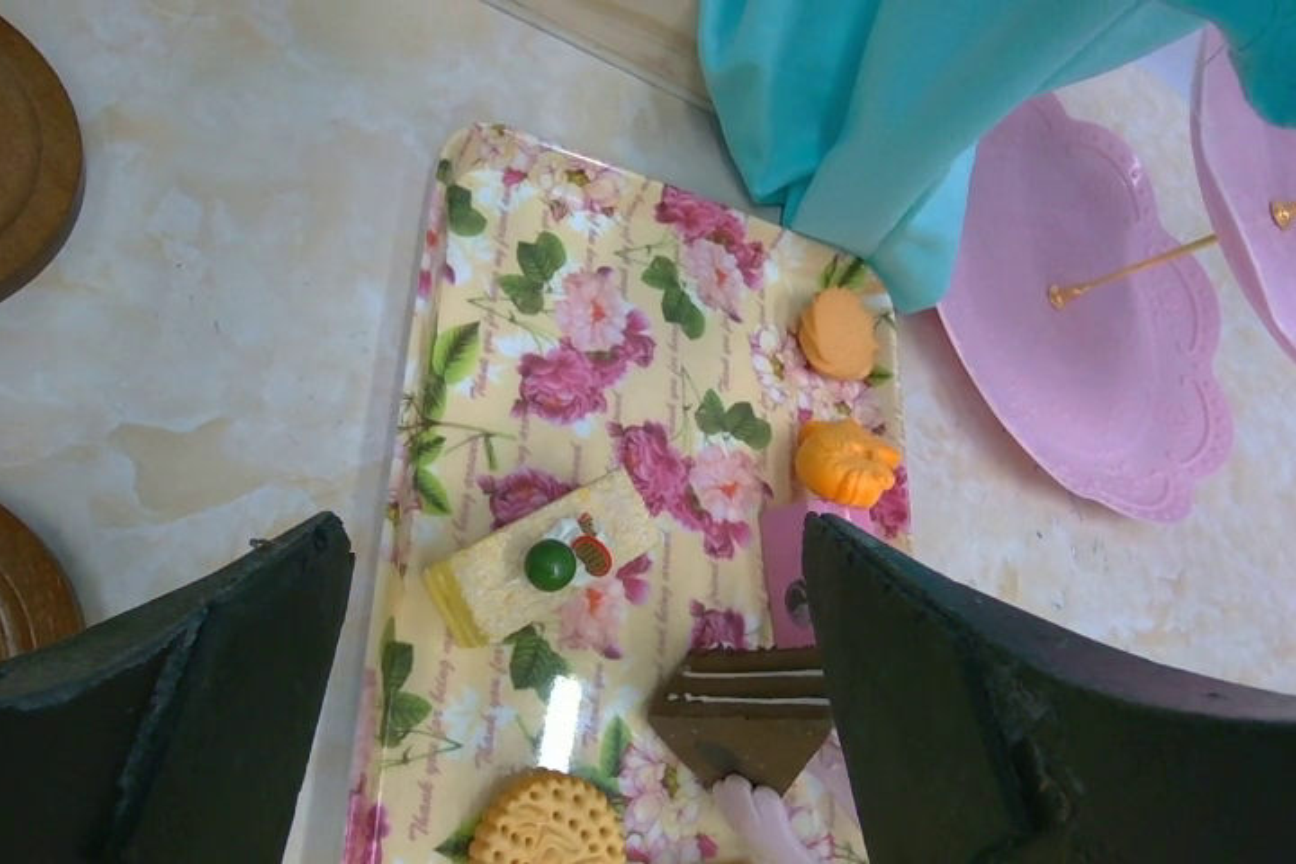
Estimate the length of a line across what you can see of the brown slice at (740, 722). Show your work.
Real size ≈ 3.8 cm
Edge pixels: (740, 652), (740, 774)
Size in pixels = 774 - 652 = 122 px
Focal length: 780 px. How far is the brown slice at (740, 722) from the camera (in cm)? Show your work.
Depth = focal length · real size / size in pixels = 780 · 3.8 / 122 = 24.3 cm
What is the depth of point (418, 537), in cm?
24.3
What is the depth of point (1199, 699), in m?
0.06
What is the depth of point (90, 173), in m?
0.23
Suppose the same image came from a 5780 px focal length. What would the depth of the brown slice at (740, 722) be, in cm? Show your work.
Depth = focal length · real size / size in pixels = 5780 · 3.8 / 122 = 180.0 cm
